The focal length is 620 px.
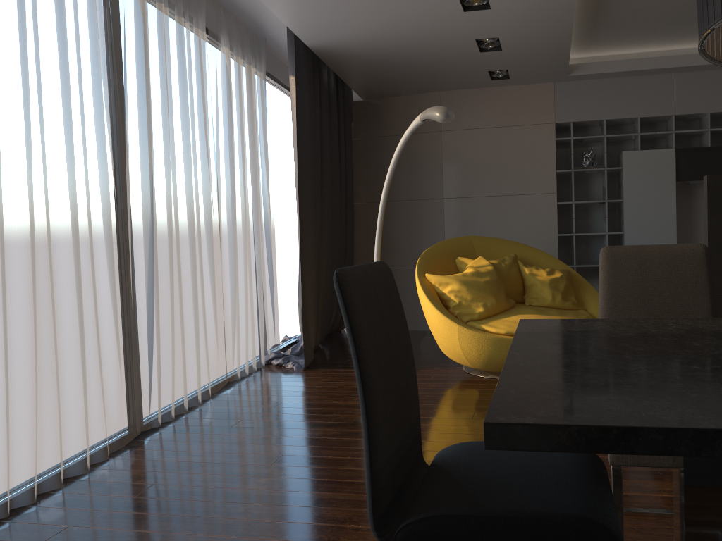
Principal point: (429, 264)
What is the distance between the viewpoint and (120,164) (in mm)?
3139

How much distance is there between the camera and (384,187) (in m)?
4.44

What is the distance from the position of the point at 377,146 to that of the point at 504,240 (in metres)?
2.16

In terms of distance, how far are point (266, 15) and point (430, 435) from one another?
10.9 feet

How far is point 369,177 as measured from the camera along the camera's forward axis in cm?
674

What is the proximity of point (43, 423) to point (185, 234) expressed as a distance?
4.88 ft

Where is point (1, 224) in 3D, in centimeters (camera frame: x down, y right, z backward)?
(-15, -162, -235)

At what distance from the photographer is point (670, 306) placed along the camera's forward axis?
7.04ft

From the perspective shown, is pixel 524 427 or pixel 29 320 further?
pixel 29 320

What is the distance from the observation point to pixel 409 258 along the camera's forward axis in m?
6.63

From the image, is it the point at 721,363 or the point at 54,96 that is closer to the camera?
the point at 721,363

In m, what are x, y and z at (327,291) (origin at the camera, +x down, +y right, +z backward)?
(0.25, -0.94, -5.76)

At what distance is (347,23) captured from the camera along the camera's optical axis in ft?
14.1

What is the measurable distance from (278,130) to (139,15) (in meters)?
2.48

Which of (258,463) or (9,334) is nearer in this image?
(9,334)

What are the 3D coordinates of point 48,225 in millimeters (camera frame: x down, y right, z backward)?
(-165, -1596, -2600)

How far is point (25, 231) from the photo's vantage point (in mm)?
2459

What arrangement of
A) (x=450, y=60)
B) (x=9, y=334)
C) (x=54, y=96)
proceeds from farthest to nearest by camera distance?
(x=450, y=60)
(x=54, y=96)
(x=9, y=334)

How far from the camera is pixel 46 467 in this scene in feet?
8.45

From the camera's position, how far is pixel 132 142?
329 centimetres

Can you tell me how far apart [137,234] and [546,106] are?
167 inches

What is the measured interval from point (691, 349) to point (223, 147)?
12.4 feet

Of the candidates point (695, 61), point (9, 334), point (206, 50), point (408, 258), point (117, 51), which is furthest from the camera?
point (408, 258)
